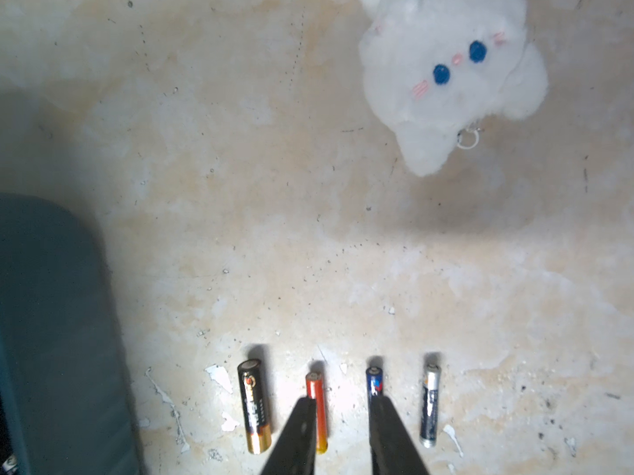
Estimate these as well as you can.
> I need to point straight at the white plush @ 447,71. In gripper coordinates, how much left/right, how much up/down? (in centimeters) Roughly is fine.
Right: 4 centimeters and up: 9 centimeters.
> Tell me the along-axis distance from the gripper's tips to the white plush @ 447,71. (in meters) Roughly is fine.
~0.07 meters.
